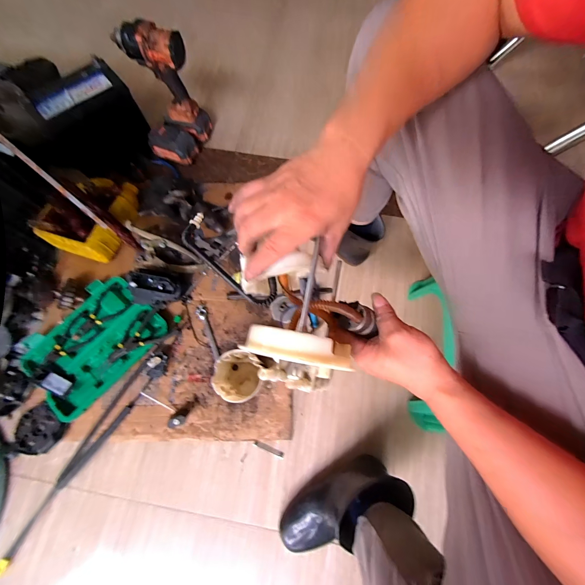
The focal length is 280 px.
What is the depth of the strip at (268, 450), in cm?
62.5
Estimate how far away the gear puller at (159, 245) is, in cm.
69.8
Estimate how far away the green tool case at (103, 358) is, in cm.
66.5
